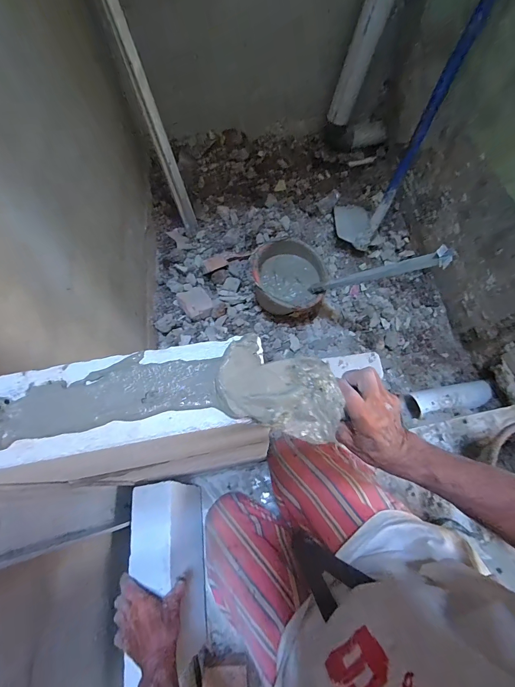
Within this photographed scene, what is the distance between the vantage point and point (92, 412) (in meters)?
0.244

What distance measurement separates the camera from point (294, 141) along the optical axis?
139.8cm

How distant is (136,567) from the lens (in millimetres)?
542

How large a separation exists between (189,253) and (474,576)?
1.199m

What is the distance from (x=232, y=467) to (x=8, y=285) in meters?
0.623

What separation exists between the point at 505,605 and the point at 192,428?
0.276 m

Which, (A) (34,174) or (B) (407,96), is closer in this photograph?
(A) (34,174)

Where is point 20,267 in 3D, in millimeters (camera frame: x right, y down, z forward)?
(-341, -110, 447)

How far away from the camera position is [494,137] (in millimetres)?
810

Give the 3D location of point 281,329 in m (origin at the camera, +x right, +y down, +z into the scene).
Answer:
(0.080, -0.048, 1.050)

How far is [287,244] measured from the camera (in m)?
1.001

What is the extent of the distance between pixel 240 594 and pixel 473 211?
3.738 ft

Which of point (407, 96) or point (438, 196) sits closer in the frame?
point (438, 196)

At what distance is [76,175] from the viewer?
0.675 meters

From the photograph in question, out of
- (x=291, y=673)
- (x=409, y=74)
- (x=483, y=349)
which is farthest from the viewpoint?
(x=409, y=74)

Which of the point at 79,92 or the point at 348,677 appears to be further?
the point at 79,92

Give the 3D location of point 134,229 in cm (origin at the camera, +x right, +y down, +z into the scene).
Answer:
(-40.8, -37.8, 102.6)

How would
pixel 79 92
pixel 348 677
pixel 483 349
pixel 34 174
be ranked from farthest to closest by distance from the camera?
pixel 483 349 > pixel 79 92 > pixel 34 174 > pixel 348 677

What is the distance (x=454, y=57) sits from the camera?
81.5cm

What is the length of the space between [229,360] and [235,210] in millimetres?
1185

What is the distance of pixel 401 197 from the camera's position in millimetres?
1220

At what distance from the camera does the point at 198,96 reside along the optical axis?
1301 millimetres

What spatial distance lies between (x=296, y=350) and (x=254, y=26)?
120.7 centimetres
